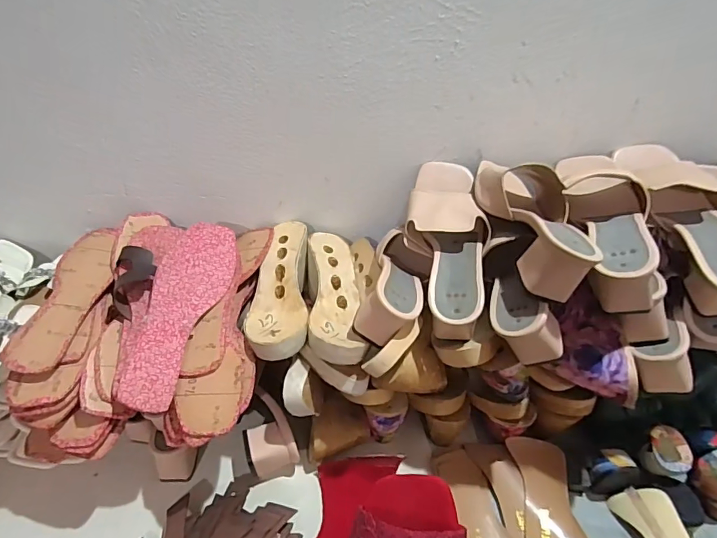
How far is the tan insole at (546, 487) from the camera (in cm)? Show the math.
Endpoints: (534, 438), (555, 537)
Physical size ≈ 12.5 cm
Apparent size = √((555 − 534)² + (537 − 438)²) = 101 px
Focal length ≈ 450 px
Depth = focal length × physical size ÷ apparent size = 450 × 12.5 ÷ 101 = 55.7 cm
